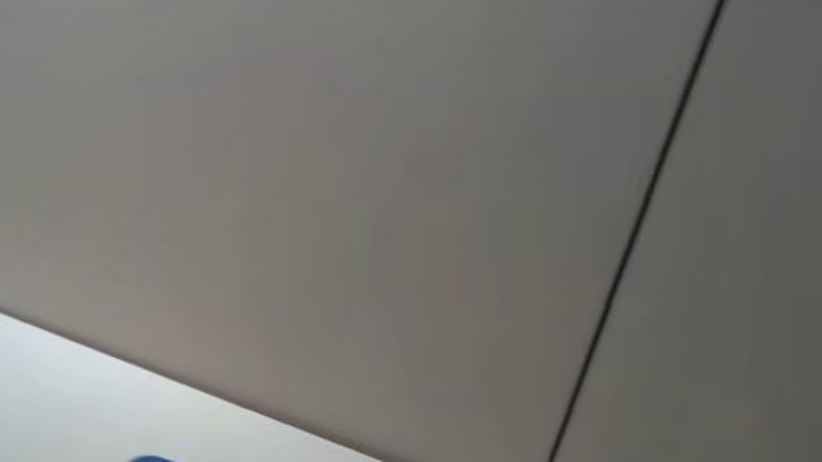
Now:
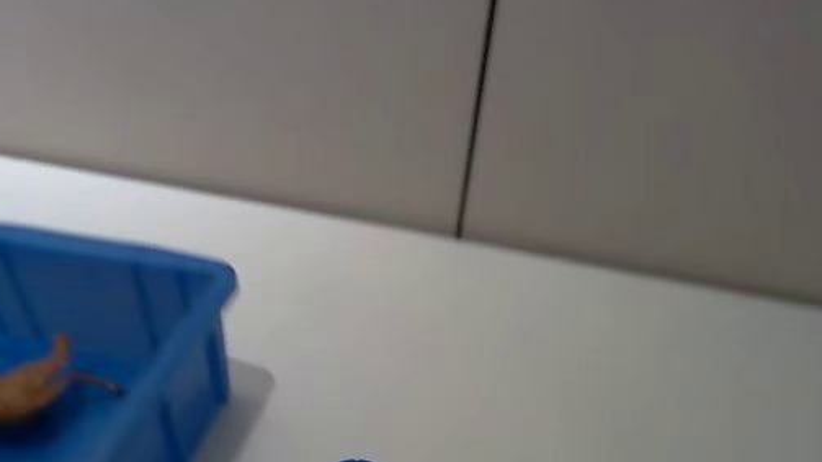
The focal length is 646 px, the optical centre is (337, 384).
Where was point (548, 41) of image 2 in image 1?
[629, 396]
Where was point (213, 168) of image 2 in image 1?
[335, 421]
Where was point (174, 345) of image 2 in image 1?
out of view
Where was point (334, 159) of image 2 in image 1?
[441, 437]
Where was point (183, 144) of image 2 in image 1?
[316, 399]
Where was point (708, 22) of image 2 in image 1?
[751, 410]
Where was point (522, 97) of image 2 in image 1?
[603, 427]
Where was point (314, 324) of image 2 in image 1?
out of view
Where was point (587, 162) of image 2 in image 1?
out of view
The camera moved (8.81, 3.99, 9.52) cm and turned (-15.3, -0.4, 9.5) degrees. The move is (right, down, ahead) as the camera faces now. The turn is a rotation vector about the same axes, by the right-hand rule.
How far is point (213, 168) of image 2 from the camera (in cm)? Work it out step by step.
In image 1: (335, 421)
Lens distortion: small
Corrected for the turn = (335, 421) rotated by (15.3, 0.4, -9.5) degrees = (331, 247)
Parallax in x = 331 − 213 = 118 px
Pixels from centre = 331 − 337 = -6 px
Depth = (focal length × move right − pixels from centre × move ahead) / parallax = (646 × 8.81 − (-6) × 9.52) / 118 = (5691.26 − (-57.12)) / 118 = 5748.38 / 118 = 48.7 cm
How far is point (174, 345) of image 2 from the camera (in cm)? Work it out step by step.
In image 1: out of view, so can't triangulate
Depth by eye ≈ 25.8 cm
